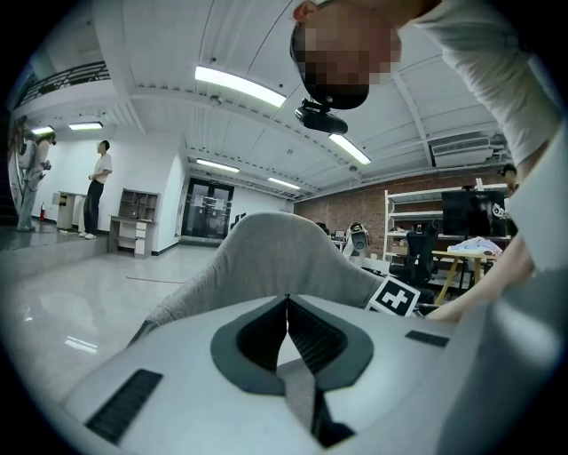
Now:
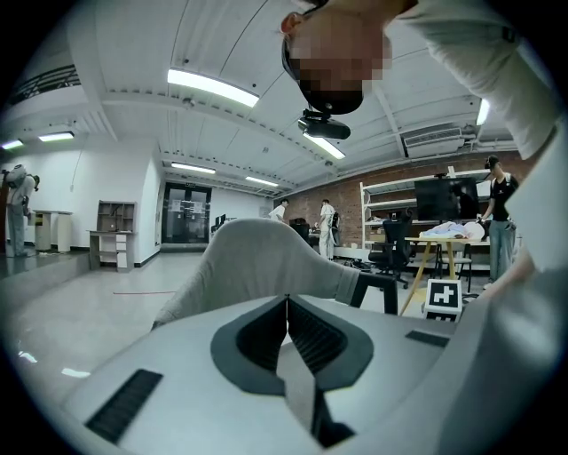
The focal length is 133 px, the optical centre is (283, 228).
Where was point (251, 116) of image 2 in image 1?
[277, 117]
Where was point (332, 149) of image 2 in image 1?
[358, 154]
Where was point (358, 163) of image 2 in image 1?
[383, 170]
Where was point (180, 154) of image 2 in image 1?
[206, 151]
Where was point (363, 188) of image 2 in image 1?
[388, 197]
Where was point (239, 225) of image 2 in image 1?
[262, 217]
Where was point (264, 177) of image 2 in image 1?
[287, 179]
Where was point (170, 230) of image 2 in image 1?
[191, 224]
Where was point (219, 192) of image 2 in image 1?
[241, 191]
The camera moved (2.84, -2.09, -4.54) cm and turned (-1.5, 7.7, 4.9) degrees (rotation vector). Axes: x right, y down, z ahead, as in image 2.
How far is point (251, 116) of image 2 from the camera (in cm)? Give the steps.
Match in image 1: (277, 117)
Lens distortion: too large to triangulate
Depth by eye ≈ 202.6 cm
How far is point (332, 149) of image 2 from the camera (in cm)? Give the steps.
Match in image 1: (358, 154)
Lens distortion: too large to triangulate
Depth by eye ≈ 245.0 cm
